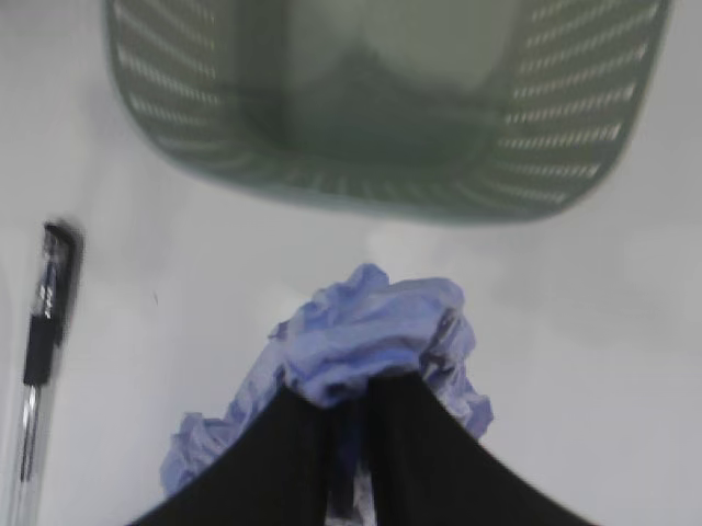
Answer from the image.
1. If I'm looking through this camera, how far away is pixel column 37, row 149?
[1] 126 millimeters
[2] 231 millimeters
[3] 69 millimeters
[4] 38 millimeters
2
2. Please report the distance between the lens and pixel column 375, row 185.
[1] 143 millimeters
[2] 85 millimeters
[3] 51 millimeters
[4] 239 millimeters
4
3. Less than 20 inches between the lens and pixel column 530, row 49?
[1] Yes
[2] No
1
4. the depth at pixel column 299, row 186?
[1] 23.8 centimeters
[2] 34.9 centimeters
1
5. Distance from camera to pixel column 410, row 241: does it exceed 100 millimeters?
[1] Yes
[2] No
1
